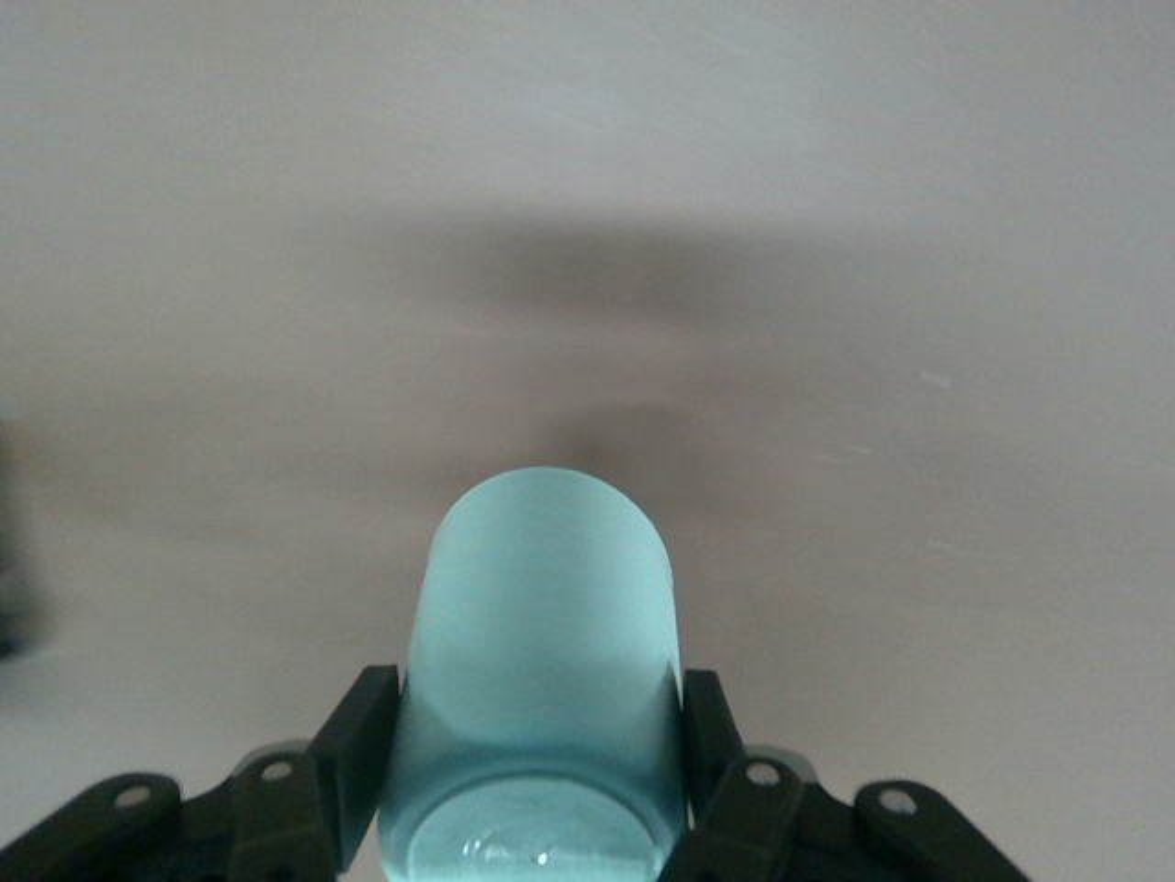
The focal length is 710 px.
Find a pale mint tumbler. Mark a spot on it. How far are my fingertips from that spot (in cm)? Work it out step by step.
Where the fingertips would meet: pixel (545, 702), depth: about 16.4 cm
Pale mint tumbler: pixel (537, 752), depth: about 11.8 cm
Ahead = object depth - fingertip depth = 11.8 - 16.4 = -4.6 cm
Right of the fingertips: about 0.2 cm
Down from the fingertips: about -0.8 cm
Total distance = sqrt(ahead^2 + right^2 + down^2) = sqrt((-4.6)^2 + 0.2^2 + (-0.8)^2) = 4.7 cm
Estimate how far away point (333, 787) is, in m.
0.118
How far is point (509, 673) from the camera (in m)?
0.133
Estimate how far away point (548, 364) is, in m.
0.295
